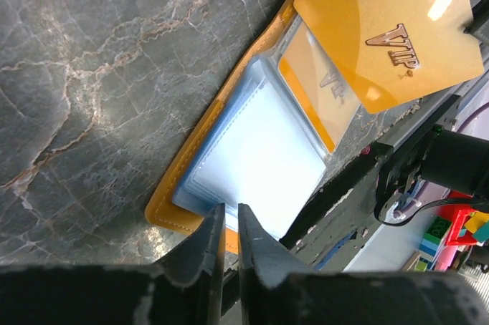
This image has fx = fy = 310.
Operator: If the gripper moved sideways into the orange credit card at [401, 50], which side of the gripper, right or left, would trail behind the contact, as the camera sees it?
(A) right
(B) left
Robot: B
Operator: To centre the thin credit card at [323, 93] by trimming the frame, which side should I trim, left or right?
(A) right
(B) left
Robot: B
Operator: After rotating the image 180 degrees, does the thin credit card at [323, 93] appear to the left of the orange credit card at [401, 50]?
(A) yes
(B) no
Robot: B
